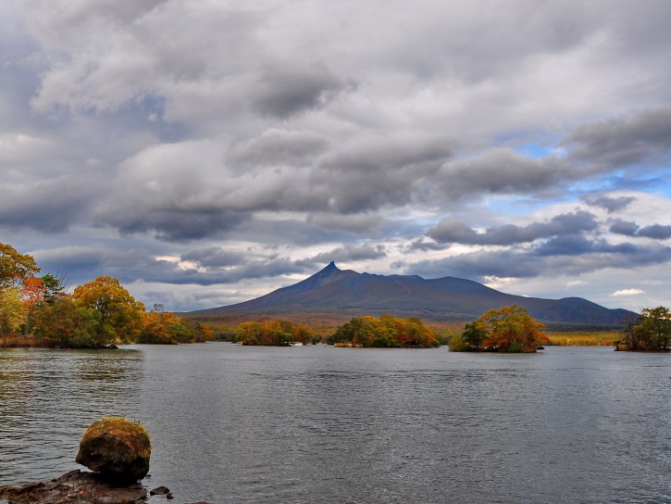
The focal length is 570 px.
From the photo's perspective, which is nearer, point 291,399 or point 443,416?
point 443,416

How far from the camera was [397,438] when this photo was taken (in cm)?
4809

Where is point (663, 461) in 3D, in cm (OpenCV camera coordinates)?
(2328, 1494, 3993)

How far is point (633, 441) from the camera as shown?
47.4m

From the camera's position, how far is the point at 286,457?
3998 centimetres

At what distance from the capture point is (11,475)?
33031 mm

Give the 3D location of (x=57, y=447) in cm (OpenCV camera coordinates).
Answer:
(-1974, 1398, 4067)

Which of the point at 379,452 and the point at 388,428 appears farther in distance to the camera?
the point at 388,428

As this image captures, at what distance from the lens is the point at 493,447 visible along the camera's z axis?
44571 millimetres

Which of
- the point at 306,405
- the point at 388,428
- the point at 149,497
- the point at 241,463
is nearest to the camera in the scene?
the point at 149,497

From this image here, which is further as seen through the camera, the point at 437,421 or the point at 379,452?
the point at 437,421

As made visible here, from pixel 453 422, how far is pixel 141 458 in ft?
111

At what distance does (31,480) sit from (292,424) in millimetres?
25271

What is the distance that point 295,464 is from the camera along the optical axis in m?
37.9

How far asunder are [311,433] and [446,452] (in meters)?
12.7

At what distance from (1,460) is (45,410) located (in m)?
22.5

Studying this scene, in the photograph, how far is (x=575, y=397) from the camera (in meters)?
79.4

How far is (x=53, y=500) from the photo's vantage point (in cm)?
2784

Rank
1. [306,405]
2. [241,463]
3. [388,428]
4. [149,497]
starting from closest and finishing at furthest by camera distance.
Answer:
[149,497], [241,463], [388,428], [306,405]

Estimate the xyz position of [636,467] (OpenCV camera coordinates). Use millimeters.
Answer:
(20494, 14707, 38320)

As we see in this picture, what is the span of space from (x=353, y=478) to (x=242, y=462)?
7.95 metres

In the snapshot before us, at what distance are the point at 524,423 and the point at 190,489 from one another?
120 feet

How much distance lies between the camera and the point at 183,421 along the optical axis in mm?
54495
